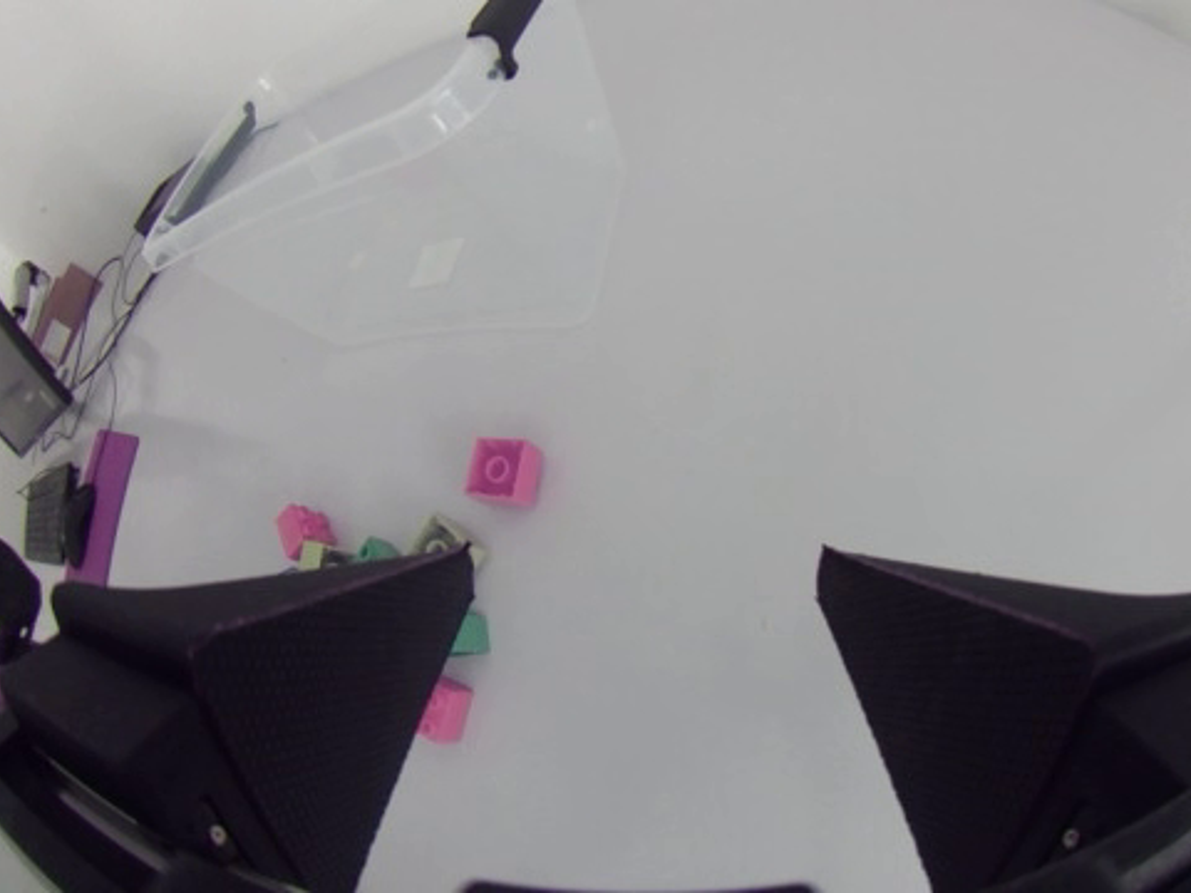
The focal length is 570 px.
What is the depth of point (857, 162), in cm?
31.2
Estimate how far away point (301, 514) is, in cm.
30.2
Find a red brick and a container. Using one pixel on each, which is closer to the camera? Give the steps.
Red brick: at (504, 467), depth ≈ 27.9 cm
Container: at (418, 202), depth ≈ 21.0 cm
Depths: 21.0 < 27.9
Closer: container
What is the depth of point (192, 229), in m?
0.21
